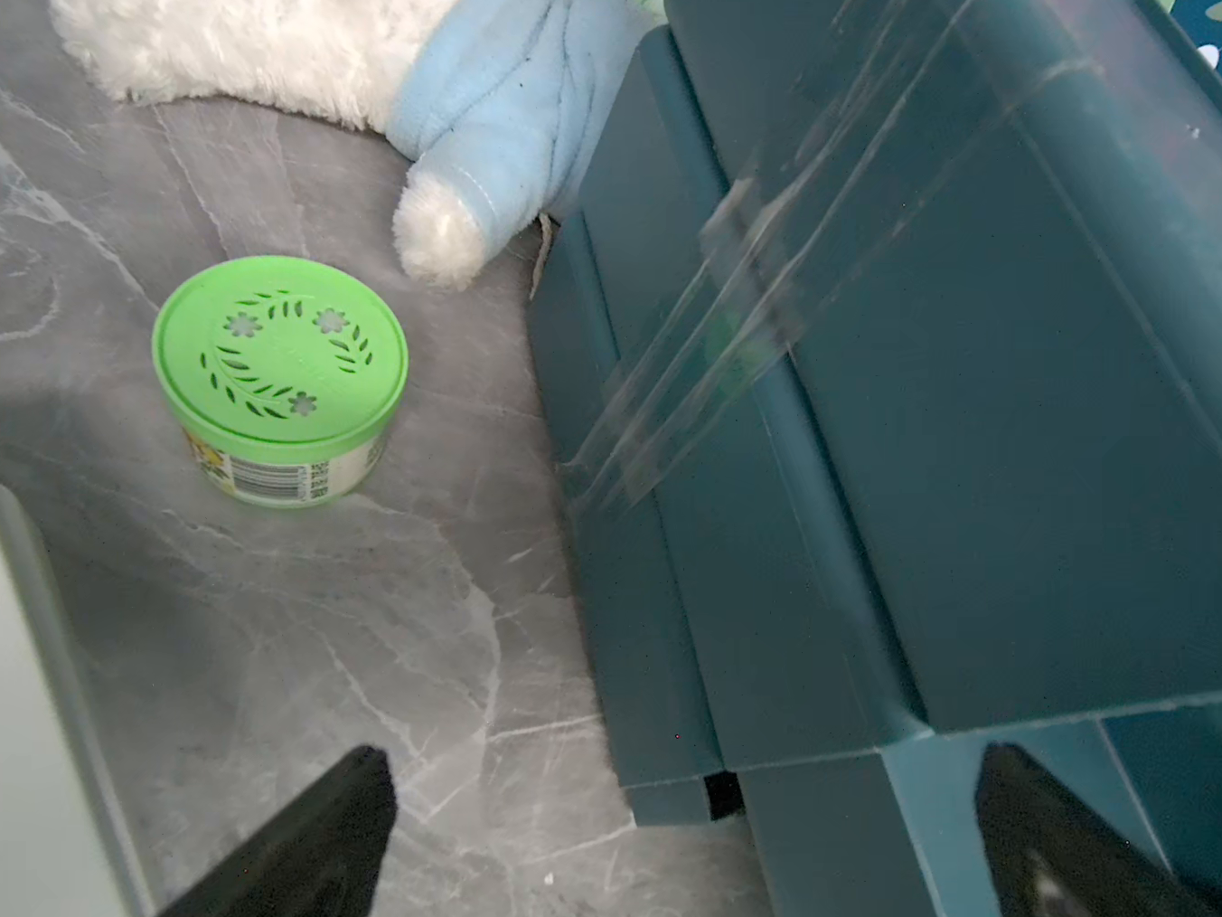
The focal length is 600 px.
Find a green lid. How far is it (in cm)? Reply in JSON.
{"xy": [277, 335], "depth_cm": 19.3}
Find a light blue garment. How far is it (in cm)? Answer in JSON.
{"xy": [512, 83], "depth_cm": 25.6}
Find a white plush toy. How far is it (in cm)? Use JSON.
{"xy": [337, 8], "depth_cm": 25.4}
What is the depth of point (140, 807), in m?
0.168
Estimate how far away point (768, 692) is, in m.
0.151
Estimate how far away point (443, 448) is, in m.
0.256
